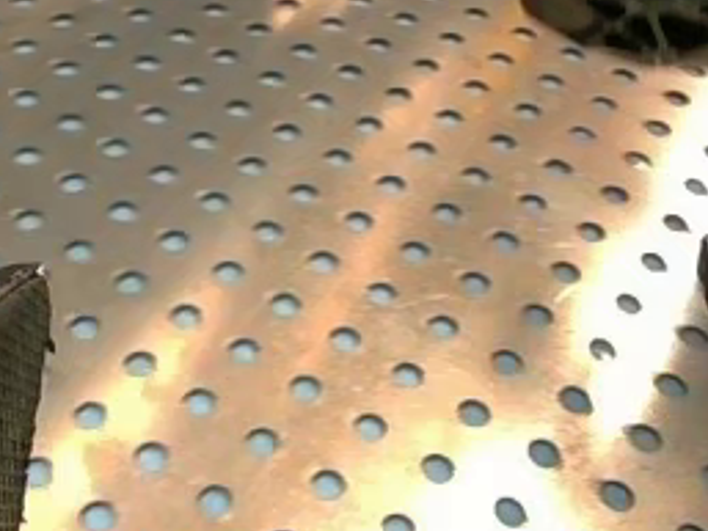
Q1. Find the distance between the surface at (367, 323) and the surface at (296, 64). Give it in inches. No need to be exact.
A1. Roughly 4 inches

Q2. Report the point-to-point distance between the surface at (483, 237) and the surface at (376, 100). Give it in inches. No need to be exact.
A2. Roughly 2 inches

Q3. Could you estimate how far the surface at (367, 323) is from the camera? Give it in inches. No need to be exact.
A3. Roughly 10 inches

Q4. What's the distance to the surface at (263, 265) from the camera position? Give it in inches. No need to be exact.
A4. Roughly 11 inches

